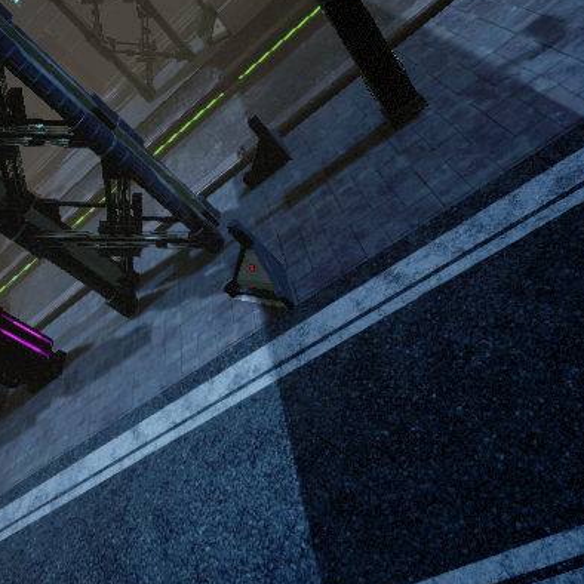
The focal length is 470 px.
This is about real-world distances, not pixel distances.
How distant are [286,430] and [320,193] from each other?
14.5 feet

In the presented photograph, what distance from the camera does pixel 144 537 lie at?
668 cm

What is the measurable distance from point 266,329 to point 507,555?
13.8 feet

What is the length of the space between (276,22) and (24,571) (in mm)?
17724

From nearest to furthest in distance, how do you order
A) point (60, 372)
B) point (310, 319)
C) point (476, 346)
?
point (476, 346) → point (310, 319) → point (60, 372)

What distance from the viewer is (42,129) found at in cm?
741

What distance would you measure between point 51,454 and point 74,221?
13502mm

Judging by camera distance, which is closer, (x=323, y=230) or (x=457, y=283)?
(x=457, y=283)

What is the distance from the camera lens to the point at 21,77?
6735mm

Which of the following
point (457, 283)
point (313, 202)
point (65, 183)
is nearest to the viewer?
point (457, 283)

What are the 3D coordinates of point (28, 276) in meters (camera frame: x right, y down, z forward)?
(-12.39, -0.74, 20.79)

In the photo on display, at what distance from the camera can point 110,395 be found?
9180mm

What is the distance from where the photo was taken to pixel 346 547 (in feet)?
16.8

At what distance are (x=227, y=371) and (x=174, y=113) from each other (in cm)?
1517

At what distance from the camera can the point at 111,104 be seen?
2590 centimetres

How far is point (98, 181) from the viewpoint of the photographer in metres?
20.5

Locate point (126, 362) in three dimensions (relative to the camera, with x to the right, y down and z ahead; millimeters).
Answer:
(-3433, 1439, 9491)

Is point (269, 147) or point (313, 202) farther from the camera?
point (269, 147)

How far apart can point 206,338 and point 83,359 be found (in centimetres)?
415

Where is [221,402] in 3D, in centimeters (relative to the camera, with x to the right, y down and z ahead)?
(-111, 167, 728)

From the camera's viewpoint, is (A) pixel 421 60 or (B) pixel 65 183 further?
(B) pixel 65 183

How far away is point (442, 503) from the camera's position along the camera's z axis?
15.9 feet

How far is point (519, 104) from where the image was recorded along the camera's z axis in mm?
7135
